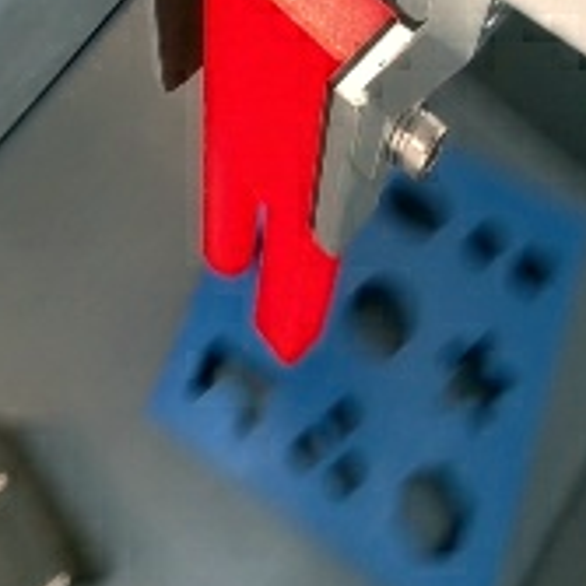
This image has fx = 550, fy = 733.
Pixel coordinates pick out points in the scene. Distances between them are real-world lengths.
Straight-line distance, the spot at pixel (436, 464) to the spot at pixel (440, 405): 1.1 in.
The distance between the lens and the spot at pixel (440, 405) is 14.5 in.
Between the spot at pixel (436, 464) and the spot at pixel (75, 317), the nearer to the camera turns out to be the spot at pixel (436, 464).
